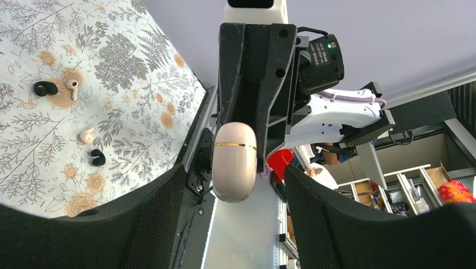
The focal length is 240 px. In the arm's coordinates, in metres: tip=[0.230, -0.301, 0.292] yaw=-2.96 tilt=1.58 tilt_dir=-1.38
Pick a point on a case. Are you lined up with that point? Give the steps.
Case: pixel (234, 162)
Where the gripper would land if lowered straight down: (235, 167)
Error right in the image ≈ -0.011 m
Error up in the image ≈ -0.005 m, after correcting for the viewing angle (in raw pixels, the point is above the landing spot)
Image right, in the arm's axes = (cos(yaw), sin(yaw)) = (cos(-2.96), sin(-2.96)) = (-0.984, -0.181)
Image up, in the arm's axes = (-sin(yaw), cos(yaw)) = (0.181, -0.984)
Move = error right * image right + error up * image up = -0.011 * (-0.984, -0.181) + (-0.005) * (0.181, -0.984) = (0.010, 0.007) m
Target = tip + move = (0.230, -0.301) + (0.010, 0.007) = (0.240, -0.294) m
Distance to move = sqrt(0.010^2 + 0.007^2) = 0.012 m
Lined up (within 0.02 m)? 0.012 < 0.02, so yes
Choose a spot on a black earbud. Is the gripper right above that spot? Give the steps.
Black earbud: pixel (45, 88)
Where the gripper would land if lowered straight down: (235, 167)
Error right in the image ≈ -0.072 m
Error up in the image ≈ 0.184 m
Image right, in the arm's axes = (cos(yaw), sin(yaw)) = (cos(-2.96), sin(-2.96)) = (-0.984, -0.181)
Image up, in the arm's axes = (-sin(yaw), cos(yaw)) = (0.181, -0.984)
Move = error right * image right + error up * image up = -0.072 * (-0.984, -0.181) + 0.184 * (0.181, -0.984) = (0.104, -0.168) m
Target = tip + move = (0.230, -0.301) + (0.104, -0.168) = (0.334, -0.469) m
Distance to move = sqrt(0.104^2 + (-0.168)^2) = 0.198 m
Lined up (within 0.02 m)? 0.198 >= 0.02, so no
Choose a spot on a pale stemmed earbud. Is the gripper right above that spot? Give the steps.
Pale stemmed earbud: pixel (71, 87)
Where the gripper would land if lowered straight down: (235, 167)
Error right in the image ≈ -0.049 m
Error up in the image ≈ 0.208 m
Image right, in the arm's axes = (cos(yaw), sin(yaw)) = (cos(-2.96), sin(-2.96)) = (-0.984, -0.181)
Image up, in the arm's axes = (-sin(yaw), cos(yaw)) = (0.181, -0.984)
Move = error right * image right + error up * image up = -0.049 * (-0.984, -0.181) + 0.208 * (0.181, -0.984) = (0.086, -0.196) m
Target = tip + move = (0.230, -0.301) + (0.086, -0.196) = (0.316, -0.497) m
Distance to move = sqrt(0.086^2 + (-0.196)^2) = 0.214 m
Lined up (within 0.02 m)? 0.214 >= 0.02, so no
